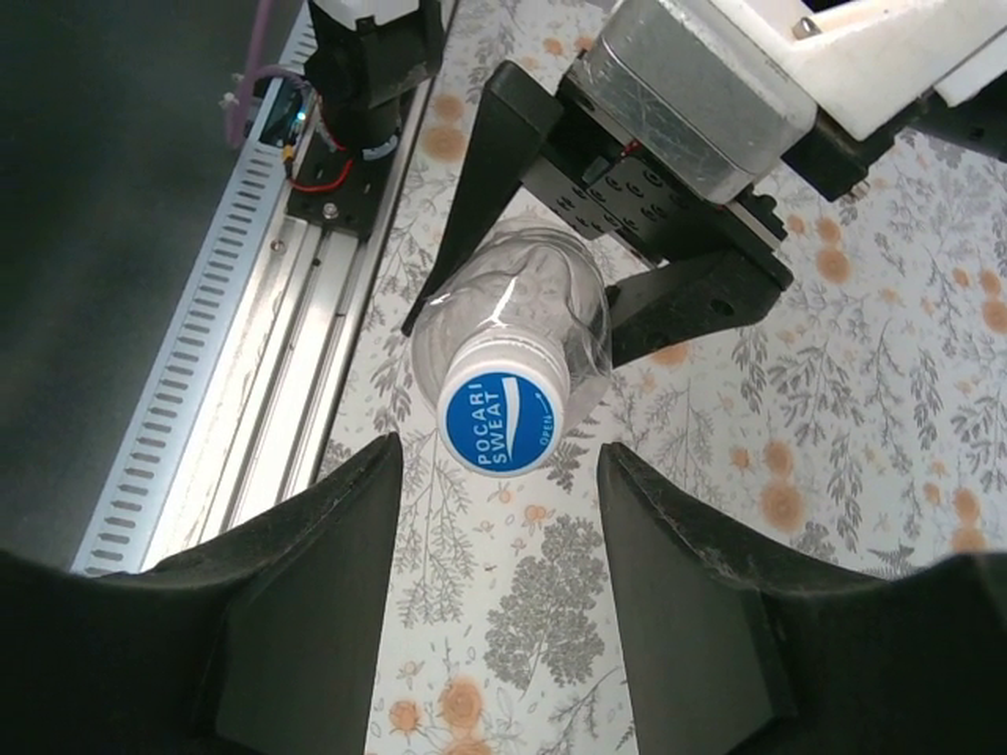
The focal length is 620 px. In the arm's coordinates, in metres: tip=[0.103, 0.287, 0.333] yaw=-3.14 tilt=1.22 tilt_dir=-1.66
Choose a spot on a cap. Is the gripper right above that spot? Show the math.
Cap: at (505, 392)
Where the gripper would land: (499, 454)
Gap right in the picture: about -0.002 m
Gap up in the picture: about 0.011 m
Picture right, in the arm's axes = (cos(yaw), sin(yaw)) = (cos(-3.14), sin(-3.14)) = (-1.000, -0.002)
Picture up, in the arm's axes = (-sin(yaw), cos(yaw)) = (0.002, -1.000)
Move = gap right * picture right + gap up * picture up = -0.002 * (-1.000, -0.002) + 0.011 * (0.002, -1.000) = (0.002, -0.011) m
New position = tip + move = (0.103, 0.287) + (0.002, -0.011) = (0.105, 0.276) m
Length of the move = sqrt(0.002^2 + (-0.011)^2) = 0.011 m
Lined up (within 0.02 m)? 0.011 < 0.02, so yes
